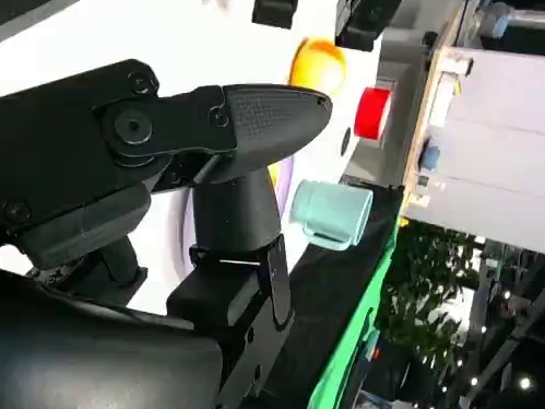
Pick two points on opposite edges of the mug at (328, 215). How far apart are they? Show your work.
True span ≈ 8.8 cm
Edge pixels: (322, 246), (336, 184)
Apparent span = √((336 − 322)² + (246 − 184)²) = 64 px
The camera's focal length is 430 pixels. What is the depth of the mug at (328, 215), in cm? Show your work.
Depth = focal length × true span ÷ apparent span = 430 × 8.8 ÷ 64 = 59.1 cm
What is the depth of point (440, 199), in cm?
241.3
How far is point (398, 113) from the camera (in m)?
2.000
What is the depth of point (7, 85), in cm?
16.6
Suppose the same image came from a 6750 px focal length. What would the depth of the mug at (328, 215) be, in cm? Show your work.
Depth = focal length × true span ÷ apparent span = 6750 × 8.8 ÷ 64 = 928.1 cm
